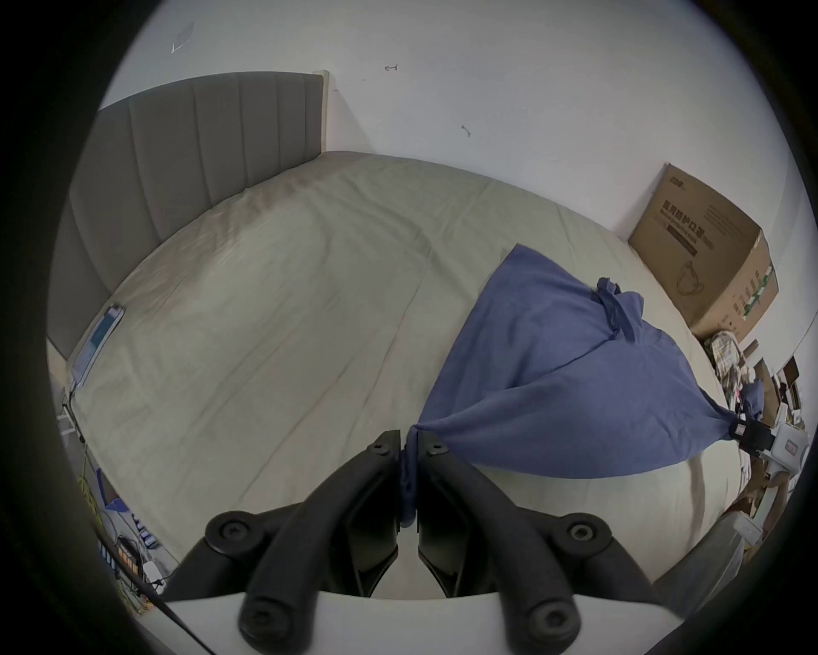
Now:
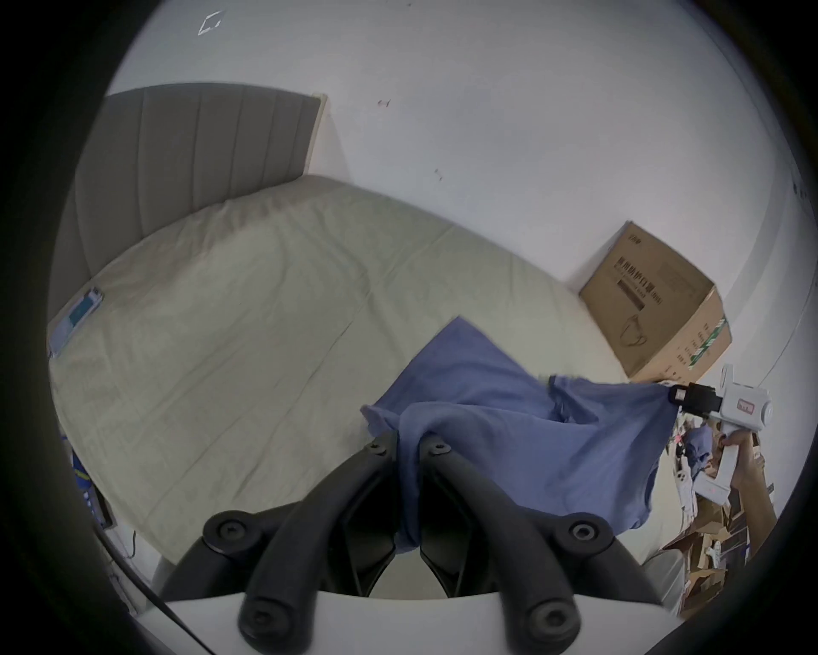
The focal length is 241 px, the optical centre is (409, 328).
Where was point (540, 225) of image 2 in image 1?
[580, 172]
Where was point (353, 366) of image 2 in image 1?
[433, 335]
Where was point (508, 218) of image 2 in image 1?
[546, 166]
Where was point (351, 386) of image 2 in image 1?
[436, 358]
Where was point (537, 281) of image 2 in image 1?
[588, 230]
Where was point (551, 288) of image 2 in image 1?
[602, 236]
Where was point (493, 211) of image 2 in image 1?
[530, 161]
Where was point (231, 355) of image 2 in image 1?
[281, 342]
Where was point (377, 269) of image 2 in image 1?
[431, 227]
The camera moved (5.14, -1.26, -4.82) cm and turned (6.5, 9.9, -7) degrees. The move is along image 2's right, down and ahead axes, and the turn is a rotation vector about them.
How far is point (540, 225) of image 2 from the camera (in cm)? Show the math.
In image 1: (580, 172)
Lens distortion: too large to triangulate
Depth ~ 94.3 cm
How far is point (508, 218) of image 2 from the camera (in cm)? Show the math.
In image 1: (546, 166)
Lens distortion: too large to triangulate
Depth ~ 95.5 cm
